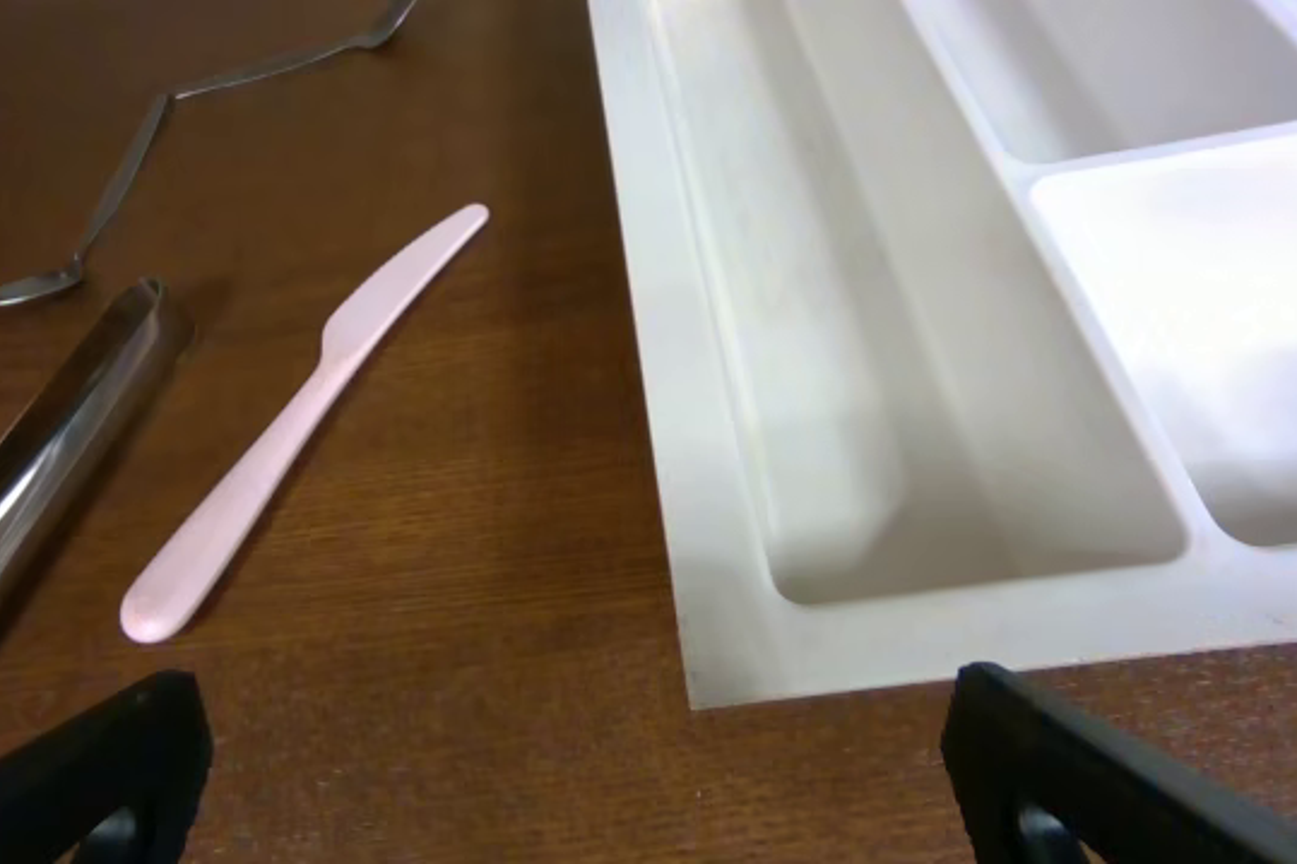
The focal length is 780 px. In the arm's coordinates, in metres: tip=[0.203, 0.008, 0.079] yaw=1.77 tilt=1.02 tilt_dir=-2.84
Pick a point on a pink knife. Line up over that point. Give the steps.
Pink knife: pixel (181, 573)
Spot straight below the gripper: (644, 805)
Gap right in the picture ≈ -0.128 m
Gap up in the picture ≈ 0.059 m
Picture right, in the arm's axes = (cos(yaw), sin(yaw)) = (cos(1.77), sin(1.77)) = (-0.198, 0.980)
Picture up, in the arm's axes = (-sin(yaw), cos(yaw)) = (-0.980, -0.198)
Move = gap right × picture right + gap up × picture up = -0.128 × (-0.198, 0.980) + 0.059 × (-0.980, -0.198) = (-0.032, -0.137) m
Target = tip + move = (0.203, 0.008) + (-0.032, -0.137) = (0.171, -0.129) m
Distance to move = √((-0.032)² + (-0.137)²) = 0.141 m
Lined up before the move (within 0.02 m)? 0.141 ≥ 0.02, so no
